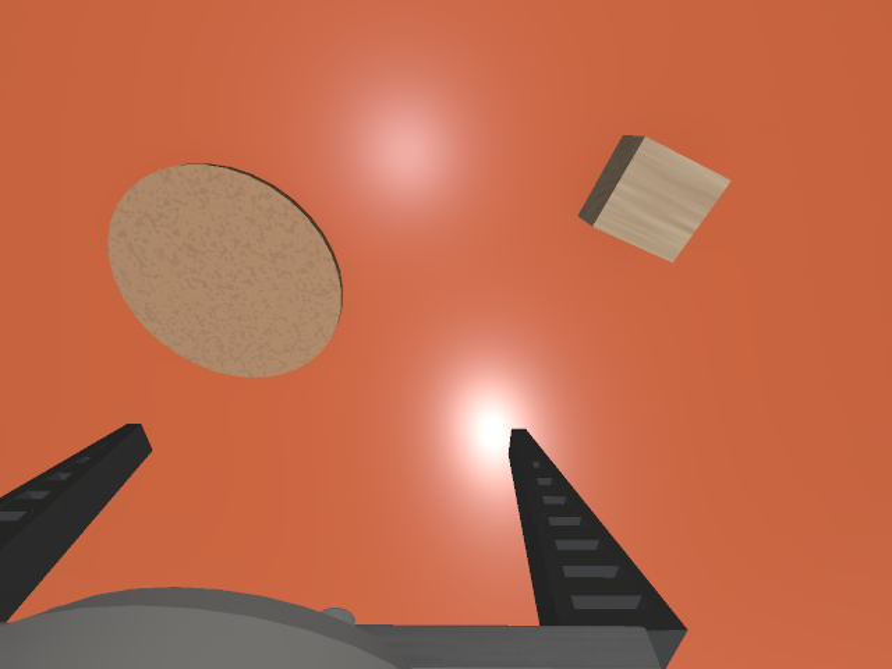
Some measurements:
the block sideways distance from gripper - 10.6 cm right.
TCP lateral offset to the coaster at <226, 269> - 6.3 cm left.
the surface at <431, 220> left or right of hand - Right.
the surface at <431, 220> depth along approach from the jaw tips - 8.6 cm.
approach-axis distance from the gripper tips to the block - 6.6 cm.
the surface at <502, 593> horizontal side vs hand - Right.
